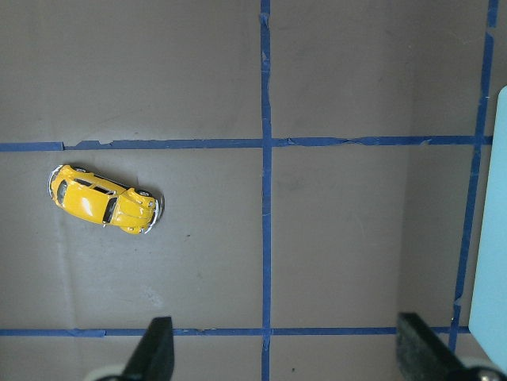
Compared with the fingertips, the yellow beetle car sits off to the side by 7.2 in to the left.
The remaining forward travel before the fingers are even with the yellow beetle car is 9.3 in.
